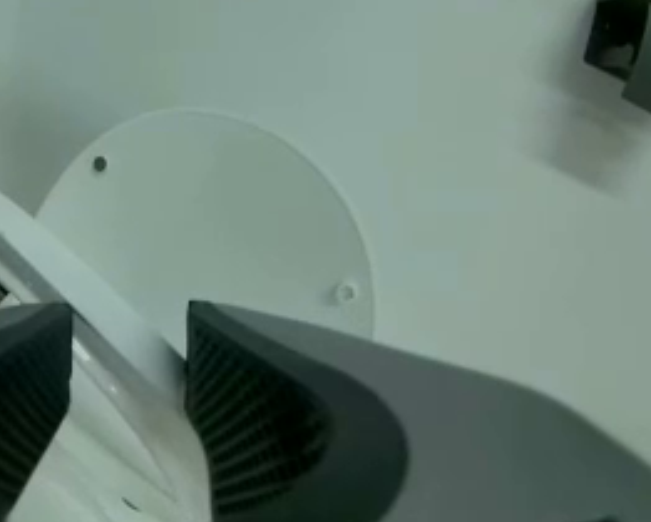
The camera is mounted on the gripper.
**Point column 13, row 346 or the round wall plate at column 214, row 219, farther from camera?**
The round wall plate at column 214, row 219 is deeper.

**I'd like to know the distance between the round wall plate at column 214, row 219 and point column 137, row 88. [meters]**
~0.413 m

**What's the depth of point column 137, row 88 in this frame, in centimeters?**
Roughly 55.3 cm.

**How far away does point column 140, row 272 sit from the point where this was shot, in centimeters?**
It's roughly 34.6 cm from the lens.

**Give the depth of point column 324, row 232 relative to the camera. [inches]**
Point column 324, row 232 sits about 12.3 in away.

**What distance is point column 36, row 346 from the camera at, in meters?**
Close to 0.074 m.

